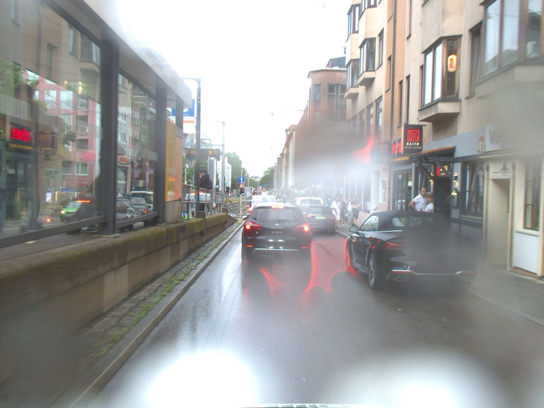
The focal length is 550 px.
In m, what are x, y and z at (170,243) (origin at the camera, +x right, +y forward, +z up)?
(-1.92, 10.42, -0.71)

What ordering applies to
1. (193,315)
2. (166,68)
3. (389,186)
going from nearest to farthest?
(193,315) < (166,68) < (389,186)

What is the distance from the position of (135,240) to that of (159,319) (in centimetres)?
138

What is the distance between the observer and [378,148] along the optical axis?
24.2 meters

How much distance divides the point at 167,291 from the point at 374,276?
3.73m

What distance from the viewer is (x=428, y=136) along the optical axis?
19.4m

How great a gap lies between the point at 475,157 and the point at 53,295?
1268cm

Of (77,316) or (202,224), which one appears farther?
(202,224)

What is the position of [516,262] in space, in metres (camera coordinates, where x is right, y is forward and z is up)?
(5.50, 12.25, -1.26)

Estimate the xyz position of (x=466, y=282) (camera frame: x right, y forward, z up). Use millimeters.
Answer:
(3523, 9910, -1358)

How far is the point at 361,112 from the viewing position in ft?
110

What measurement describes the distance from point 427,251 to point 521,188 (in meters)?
4.32

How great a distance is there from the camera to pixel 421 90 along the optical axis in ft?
67.4

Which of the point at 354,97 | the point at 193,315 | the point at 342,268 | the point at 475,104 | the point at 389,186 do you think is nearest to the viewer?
the point at 193,315

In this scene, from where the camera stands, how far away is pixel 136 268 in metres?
8.18

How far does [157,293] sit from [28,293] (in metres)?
4.23

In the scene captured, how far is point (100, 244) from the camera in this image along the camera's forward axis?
247 inches

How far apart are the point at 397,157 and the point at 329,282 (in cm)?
1471

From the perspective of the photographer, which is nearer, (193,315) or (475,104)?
(193,315)

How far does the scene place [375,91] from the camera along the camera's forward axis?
28.9 meters

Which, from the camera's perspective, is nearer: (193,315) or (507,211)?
(193,315)

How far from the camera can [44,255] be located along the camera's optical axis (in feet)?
16.5

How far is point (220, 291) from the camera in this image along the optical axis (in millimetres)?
9298
